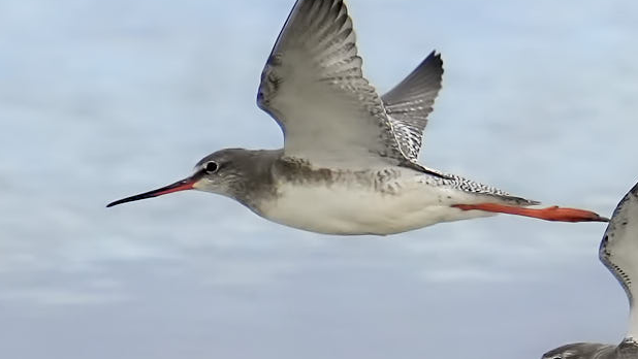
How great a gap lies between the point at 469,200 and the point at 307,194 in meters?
1.33

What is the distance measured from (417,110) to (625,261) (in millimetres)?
5272

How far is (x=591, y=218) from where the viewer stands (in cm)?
1485

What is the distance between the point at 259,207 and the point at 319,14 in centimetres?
199

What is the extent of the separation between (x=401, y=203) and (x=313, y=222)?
77 centimetres

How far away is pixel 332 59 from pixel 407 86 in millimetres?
4191

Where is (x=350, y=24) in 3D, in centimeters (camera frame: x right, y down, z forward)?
(24, -117, 1408)

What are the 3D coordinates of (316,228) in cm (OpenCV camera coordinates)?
(-2, 39, 1485)

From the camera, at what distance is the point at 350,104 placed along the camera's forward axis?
14366mm

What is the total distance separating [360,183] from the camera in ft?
47.9

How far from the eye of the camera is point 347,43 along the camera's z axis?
14.1m

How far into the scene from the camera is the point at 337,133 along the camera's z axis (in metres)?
14.6

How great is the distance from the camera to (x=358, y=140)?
14.6m

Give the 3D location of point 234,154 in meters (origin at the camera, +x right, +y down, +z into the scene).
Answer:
(-0.71, -0.21, 15.73)

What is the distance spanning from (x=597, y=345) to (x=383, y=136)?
2.34 meters

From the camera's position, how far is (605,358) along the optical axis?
44.2 ft

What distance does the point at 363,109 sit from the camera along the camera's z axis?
14391 millimetres

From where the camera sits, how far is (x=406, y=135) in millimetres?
17472
